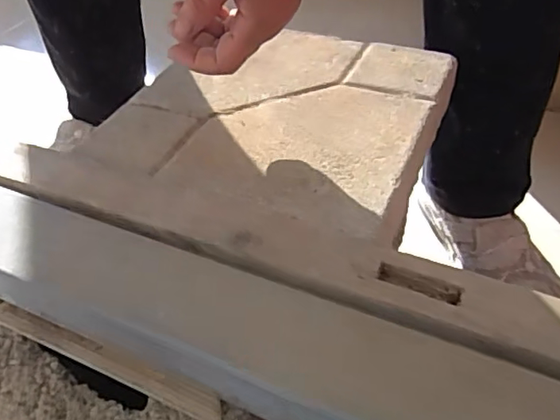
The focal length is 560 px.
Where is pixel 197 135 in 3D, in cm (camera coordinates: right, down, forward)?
(-6.1, -5.6, 40.9)

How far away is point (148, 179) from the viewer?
0.38 metres

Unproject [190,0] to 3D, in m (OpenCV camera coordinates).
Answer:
(-0.055, -0.129, 0.333)

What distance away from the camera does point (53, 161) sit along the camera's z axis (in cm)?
39.1

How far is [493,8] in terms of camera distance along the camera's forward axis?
0.45 metres

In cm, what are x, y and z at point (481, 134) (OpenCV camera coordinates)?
(18.1, -7.0, 51.0)

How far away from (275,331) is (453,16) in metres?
0.32

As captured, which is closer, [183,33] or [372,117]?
[183,33]

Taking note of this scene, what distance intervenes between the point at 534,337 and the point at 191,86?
0.32 meters

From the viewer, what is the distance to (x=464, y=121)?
50.5 centimetres

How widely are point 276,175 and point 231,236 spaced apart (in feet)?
0.20

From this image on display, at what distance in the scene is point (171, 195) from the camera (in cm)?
36.5

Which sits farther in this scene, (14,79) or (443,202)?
(14,79)

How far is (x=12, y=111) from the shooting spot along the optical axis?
3.756ft

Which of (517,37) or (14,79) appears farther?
(14,79)

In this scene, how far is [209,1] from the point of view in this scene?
0.33 metres

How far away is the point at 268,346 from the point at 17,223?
0.18m

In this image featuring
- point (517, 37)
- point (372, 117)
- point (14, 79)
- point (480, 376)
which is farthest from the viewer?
point (14, 79)

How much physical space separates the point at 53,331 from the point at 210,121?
0.598 ft

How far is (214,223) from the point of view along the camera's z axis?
340 mm

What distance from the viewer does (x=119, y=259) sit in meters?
0.33

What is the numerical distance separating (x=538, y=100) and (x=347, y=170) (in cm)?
23.7

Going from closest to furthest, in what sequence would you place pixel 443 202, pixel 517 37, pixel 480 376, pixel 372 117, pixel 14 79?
pixel 480 376 → pixel 372 117 → pixel 517 37 → pixel 443 202 → pixel 14 79
